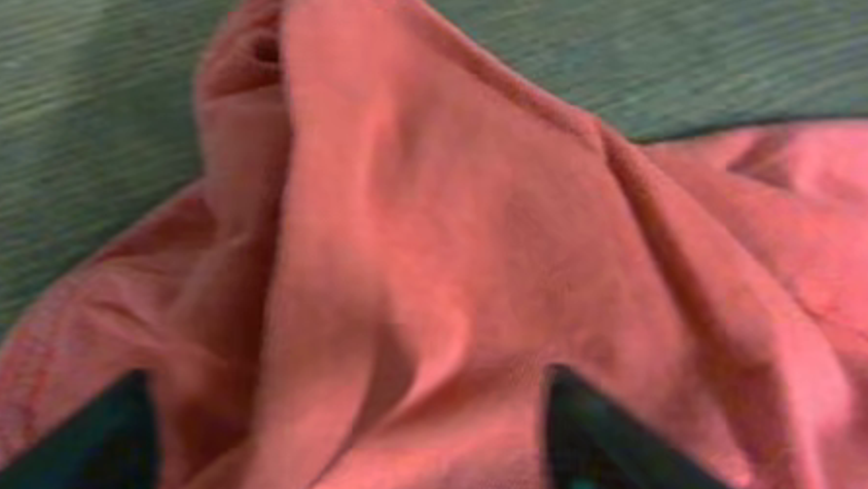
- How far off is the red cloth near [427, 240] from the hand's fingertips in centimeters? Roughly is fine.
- 4 cm
